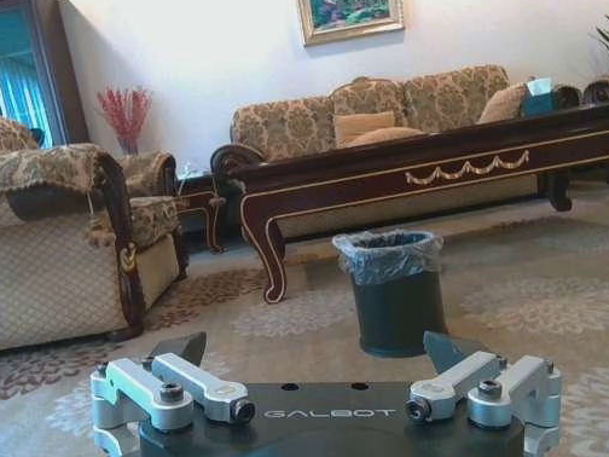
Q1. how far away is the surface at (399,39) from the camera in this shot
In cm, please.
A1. 377.2 centimetres

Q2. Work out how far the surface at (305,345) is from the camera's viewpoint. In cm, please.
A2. 131.6 centimetres

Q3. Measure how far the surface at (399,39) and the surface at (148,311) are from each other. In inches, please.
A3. 115.7 inches

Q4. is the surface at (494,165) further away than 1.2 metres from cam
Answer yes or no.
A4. Yes

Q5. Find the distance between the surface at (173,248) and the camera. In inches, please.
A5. 91.7 inches

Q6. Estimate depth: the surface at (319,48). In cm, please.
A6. 374.8 centimetres

